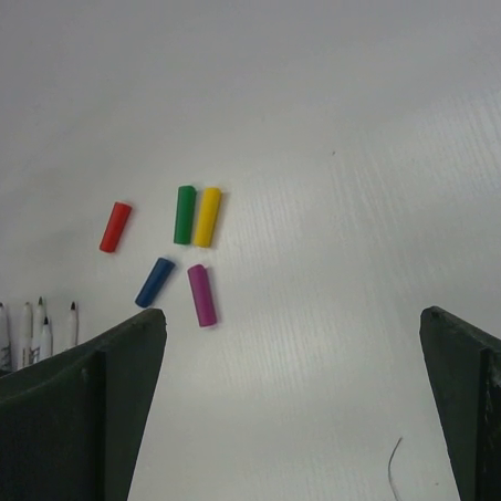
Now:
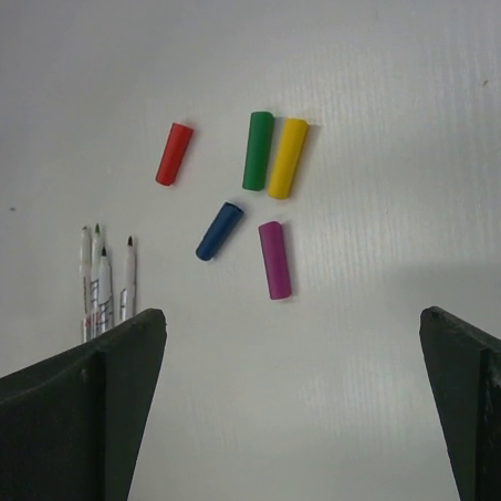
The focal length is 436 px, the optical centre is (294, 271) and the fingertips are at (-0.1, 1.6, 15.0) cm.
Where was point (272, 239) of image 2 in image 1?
[199, 278]
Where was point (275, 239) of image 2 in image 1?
[202, 278]
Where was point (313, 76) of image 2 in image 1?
[223, 160]
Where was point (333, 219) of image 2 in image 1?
[245, 258]
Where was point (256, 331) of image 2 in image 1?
[188, 359]
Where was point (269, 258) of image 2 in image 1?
[197, 294]
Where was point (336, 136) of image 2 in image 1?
[242, 198]
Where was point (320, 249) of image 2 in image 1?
[237, 283]
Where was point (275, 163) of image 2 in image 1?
[198, 221]
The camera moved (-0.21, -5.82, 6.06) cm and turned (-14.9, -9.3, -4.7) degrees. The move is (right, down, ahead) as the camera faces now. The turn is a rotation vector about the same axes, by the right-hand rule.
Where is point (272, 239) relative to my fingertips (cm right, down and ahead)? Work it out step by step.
In image 1: (199, 278)
Lens distortion: small
Without the rotation = (199, 278) rotated by (14.9, 9.3, 4.7) degrees = (274, 158)
Disparity in y = 158 − 239 = -81 px
Pixels from centre = 158 − 271 = -113 px
Depth = (focal length × move down − pixels from centre × move ahead) ÷ disparity = (436 × (-5.82) − (-113) × 6.06) ÷ (-81) = (-2537.52 − (-684.78)) ÷ (-81) = -1852.74 ÷ (-81) = 22.9 cm
Right of the camera = (x − centre x) × depth ÷ focal length = (272 − 294) × 22.9 ÷ 436 = -1.2 cm
Down from the camera = (y − centre y) × depth ÷ focal length = (239 − 271) × 22.9 ÷ 436 = -1.7 cm
From the fingertips = (right, down, depth) − fingertips = (-1.2, -1.7, 22.9) − (-0.1, 1.6, 15.0) = (-1.1, -3.3, 7.9) cm
Between the fingers? no
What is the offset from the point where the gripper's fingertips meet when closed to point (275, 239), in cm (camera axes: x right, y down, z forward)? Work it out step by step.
In image 1: (202, 278)
Lens distortion: small
Without the rotation = (202, 278) rotated by (14.9, 9.3, 4.7) degrees = (277, 159)
Disparity in y = 159 − 239 = -80 px
Pixels from centre = 159 − 271 = -112 px
Depth = (focal length × move down − pixels from centre × move ahead) ÷ disparity = (436 × (-5.82) − (-112) × 6.06) ÷ (-80) = (-2537.52 − (-678.72)) ÷ (-80) = -1858.8 ÷ (-80) = 23.2 cm
Right of the camera = (x − centre x) × depth ÷ focal length = (275 − 294) × 23.2 ÷ 436 = -1.0 cm
Down from the camera = (y − centre y) × depth ÷ focal length = (239 − 271) × 23.2 ÷ 436 = -1.7 cm
From the fingertips = (right, down, depth) − fingertips = (-1.0, -1.7, 23.2) − (-0.1, 1.6, 15.0) = (-0.9, -3.3, 8.2) cm
Between the fingers? no
